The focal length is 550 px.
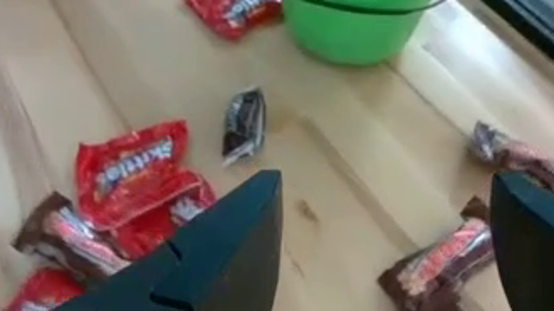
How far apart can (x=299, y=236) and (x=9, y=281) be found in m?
0.177

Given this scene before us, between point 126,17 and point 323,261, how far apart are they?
0.273m

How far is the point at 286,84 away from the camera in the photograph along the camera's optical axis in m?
0.447

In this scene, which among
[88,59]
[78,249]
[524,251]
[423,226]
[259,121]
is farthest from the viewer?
[88,59]

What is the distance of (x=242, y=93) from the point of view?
0.421 metres

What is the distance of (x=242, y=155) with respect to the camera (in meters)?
0.396

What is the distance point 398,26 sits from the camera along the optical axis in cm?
40.2

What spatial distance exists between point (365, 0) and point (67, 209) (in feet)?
0.770

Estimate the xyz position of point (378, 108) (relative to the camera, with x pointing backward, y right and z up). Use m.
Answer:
(-0.436, 0.083, 0.038)

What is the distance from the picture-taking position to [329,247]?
371 mm

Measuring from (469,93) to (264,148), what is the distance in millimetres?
182

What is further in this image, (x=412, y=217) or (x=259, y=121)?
(x=259, y=121)

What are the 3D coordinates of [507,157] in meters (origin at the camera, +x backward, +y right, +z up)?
(-0.385, 0.170, -0.002)

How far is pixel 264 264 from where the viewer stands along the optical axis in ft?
0.297

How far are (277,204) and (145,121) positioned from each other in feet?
1.114

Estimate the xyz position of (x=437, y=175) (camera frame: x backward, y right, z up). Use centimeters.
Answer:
(-40.4, 12.1, -1.5)

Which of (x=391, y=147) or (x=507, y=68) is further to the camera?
(x=507, y=68)

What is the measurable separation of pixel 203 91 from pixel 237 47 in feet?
0.177

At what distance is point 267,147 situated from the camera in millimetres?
413

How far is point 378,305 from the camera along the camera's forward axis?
351 millimetres

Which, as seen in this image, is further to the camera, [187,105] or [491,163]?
[187,105]

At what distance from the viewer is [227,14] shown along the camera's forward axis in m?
0.475

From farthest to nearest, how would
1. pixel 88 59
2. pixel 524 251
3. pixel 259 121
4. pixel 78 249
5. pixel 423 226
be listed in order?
pixel 88 59
pixel 259 121
pixel 423 226
pixel 78 249
pixel 524 251
